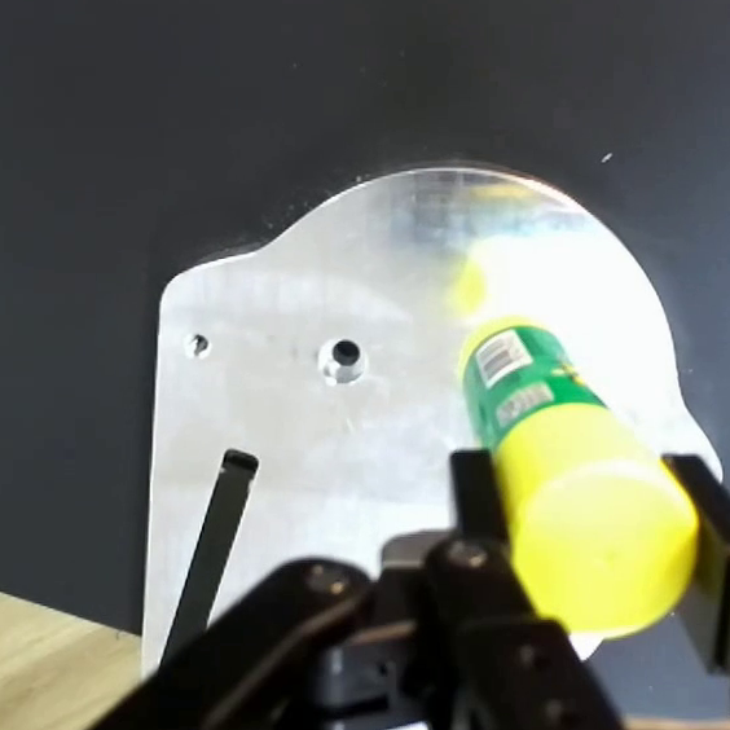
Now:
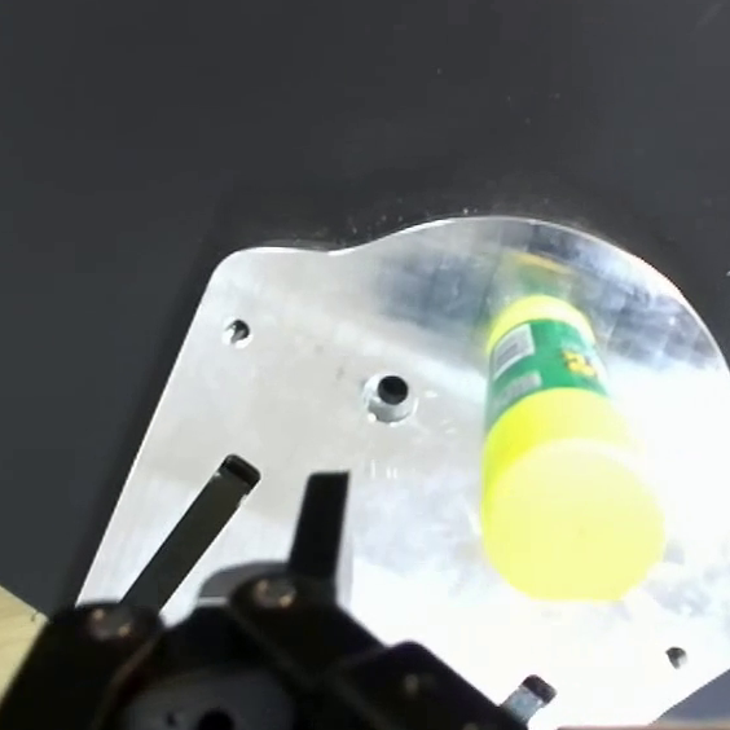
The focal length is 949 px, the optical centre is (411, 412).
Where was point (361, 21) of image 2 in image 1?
[213, 44]
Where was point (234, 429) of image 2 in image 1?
[223, 427]
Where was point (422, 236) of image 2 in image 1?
[325, 213]
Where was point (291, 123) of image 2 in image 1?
[185, 151]
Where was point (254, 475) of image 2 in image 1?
[253, 461]
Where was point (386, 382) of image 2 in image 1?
[338, 348]
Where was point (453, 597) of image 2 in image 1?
hidden
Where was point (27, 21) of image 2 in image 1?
out of view
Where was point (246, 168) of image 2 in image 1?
[160, 202]
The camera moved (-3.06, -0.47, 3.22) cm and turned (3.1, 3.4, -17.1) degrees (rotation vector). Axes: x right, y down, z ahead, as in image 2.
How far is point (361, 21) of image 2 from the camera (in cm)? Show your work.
In image 1: (213, 44)
Lens distortion: small
Corrected for the turn = (213, 44) rotated by (-3.1, -3.4, 17.1) degrees = (268, 48)
Parallax in x = 268 - 361 = -93 px
Pixels from centre = 268 - 411 = -143 px
Depth = (focal length · move right - pixels from centre · move ahead) / parallax = (949 · (-3.06) - (-143) · 3.22) / (-93) = (-2903.94 - (-460.46)) / (-93) = -2443.48 / (-93) = 26.3 cm
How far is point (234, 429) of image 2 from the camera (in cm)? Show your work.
In image 1: (223, 427)
Lens distortion: small
Corrected for the turn = (223, 427) rotated by (-3.1, -3.4, 17.1) degrees = (161, 413)
Parallax in x = 161 - 234 = -73 px
Pixels from centre = 161 - 411 = -250 px
Depth = (focal length · move right - pixels from centre · move ahead) / parallax = (949 · (-3.06) - (-250) · 3.22) / (-73) = (-2903.94 - (-805)) / (-73) = -2098.94 / (-73) = 28.8 cm
